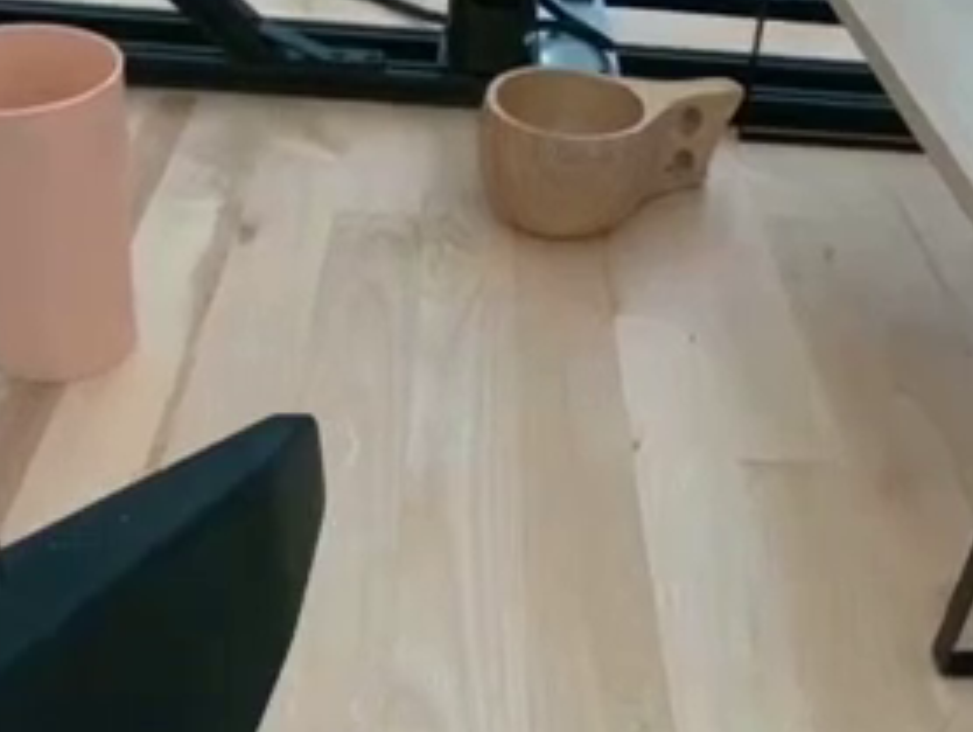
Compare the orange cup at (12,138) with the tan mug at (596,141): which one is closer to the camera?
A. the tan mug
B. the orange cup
B
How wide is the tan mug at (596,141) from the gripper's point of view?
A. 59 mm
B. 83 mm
B
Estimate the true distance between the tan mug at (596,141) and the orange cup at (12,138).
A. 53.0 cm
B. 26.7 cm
B
